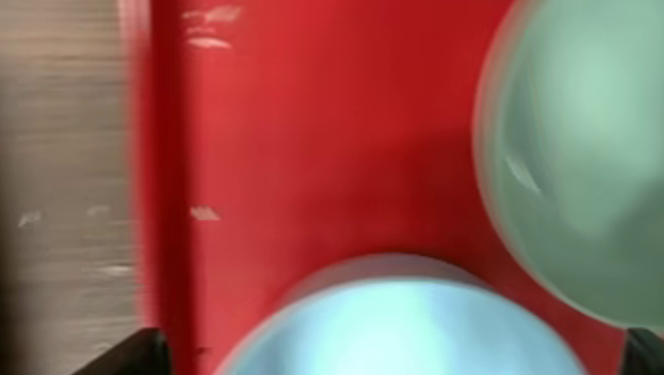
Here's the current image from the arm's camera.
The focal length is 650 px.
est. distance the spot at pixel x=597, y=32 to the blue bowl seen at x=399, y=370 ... 13 cm
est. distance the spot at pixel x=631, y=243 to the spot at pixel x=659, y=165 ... 3 cm
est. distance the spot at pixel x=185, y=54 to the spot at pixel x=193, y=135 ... 3 cm
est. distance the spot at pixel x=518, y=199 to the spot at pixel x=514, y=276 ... 4 cm
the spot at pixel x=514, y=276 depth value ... 23 cm
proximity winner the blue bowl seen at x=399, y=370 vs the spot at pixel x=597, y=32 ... The spot at pixel x=597, y=32
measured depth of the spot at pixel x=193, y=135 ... 21 cm
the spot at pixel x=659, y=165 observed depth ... 21 cm
